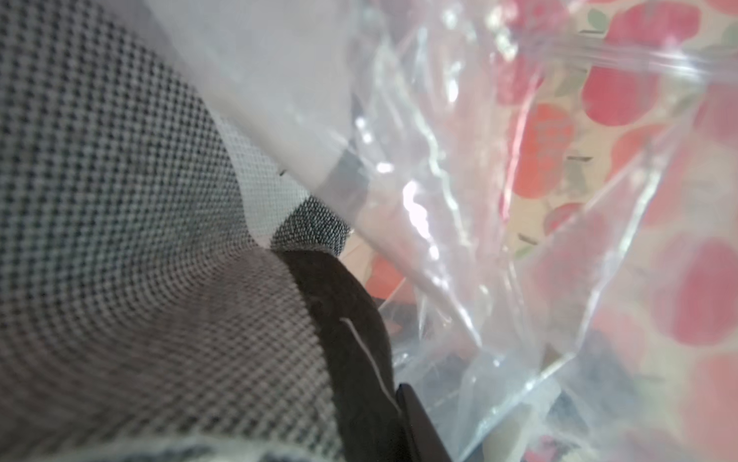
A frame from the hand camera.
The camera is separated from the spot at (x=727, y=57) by 0.598 m.
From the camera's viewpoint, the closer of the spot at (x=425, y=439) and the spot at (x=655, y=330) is the spot at (x=425, y=439).
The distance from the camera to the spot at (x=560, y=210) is 0.687 m.
